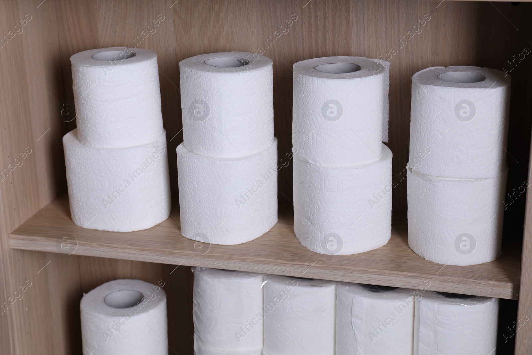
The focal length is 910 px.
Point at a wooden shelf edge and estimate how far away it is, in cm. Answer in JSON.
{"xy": [274, 255], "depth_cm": 99.8}
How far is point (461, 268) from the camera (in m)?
0.965
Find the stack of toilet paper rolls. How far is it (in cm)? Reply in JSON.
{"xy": [341, 154], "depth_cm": 96.2}
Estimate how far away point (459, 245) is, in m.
0.963
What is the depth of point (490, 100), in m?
0.909
